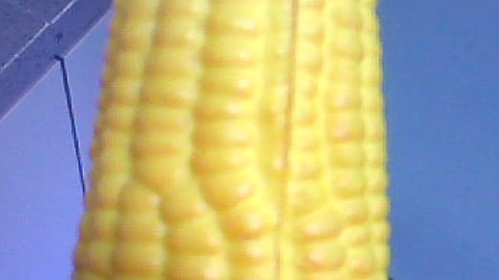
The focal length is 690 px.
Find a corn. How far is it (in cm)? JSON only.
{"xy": [229, 279], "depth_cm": 8.4}
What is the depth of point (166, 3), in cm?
8.9
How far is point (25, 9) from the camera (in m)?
0.587
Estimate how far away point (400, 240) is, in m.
1.023
